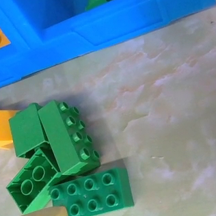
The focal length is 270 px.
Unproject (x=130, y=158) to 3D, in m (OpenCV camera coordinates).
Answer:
(0.020, 0.043, 0.226)

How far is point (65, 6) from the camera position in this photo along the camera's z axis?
283 millimetres

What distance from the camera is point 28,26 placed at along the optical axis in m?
0.222

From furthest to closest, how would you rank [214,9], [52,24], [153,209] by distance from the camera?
1. [52,24]
2. [214,9]
3. [153,209]

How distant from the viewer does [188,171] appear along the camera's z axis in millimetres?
200

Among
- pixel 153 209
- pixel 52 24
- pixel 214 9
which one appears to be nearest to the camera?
pixel 153 209

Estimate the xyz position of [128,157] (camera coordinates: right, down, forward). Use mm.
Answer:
(18, 42, 227)

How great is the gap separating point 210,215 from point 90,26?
172mm

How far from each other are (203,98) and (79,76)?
0.127m

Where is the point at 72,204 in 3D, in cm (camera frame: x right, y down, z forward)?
(-2.8, 7.7, 21.8)

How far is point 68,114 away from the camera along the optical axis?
9.61 inches

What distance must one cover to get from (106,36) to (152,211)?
14.9 centimetres

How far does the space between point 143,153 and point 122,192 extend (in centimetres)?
3.8

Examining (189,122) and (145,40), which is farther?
(145,40)

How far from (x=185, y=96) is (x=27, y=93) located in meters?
0.173

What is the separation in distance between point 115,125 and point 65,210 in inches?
5.92

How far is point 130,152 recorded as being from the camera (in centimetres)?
22.7

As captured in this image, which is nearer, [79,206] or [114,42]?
[79,206]

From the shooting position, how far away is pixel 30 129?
244 millimetres

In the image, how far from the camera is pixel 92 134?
25.0 cm

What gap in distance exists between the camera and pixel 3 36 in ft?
1.012

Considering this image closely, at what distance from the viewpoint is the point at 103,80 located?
0.261 meters

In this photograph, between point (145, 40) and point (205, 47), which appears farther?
point (145, 40)
